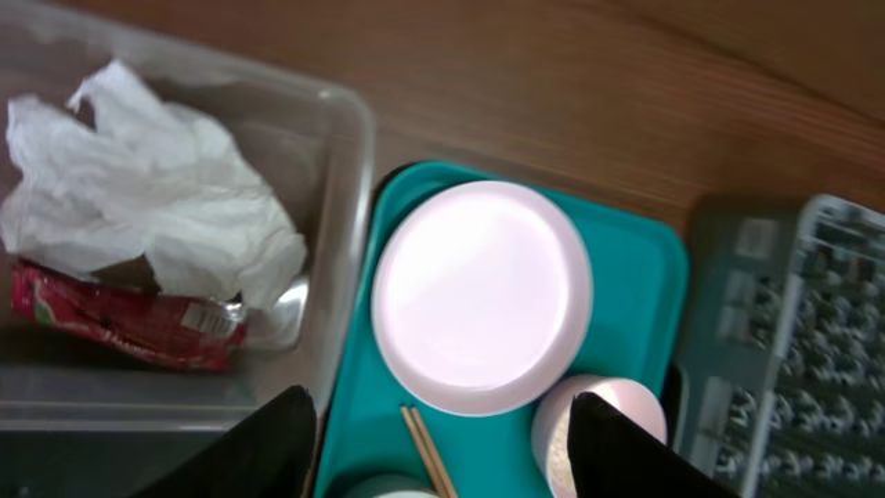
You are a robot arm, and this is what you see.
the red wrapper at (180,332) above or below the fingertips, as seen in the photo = Above.
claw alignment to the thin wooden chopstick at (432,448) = 0.9 cm to the left, 23.3 cm down.
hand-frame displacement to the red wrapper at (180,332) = 16.9 cm to the left, 10.2 cm down, 16.3 cm forward.
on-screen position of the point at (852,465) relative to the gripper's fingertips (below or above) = Below.
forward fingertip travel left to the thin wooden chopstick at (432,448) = 18.6 cm.
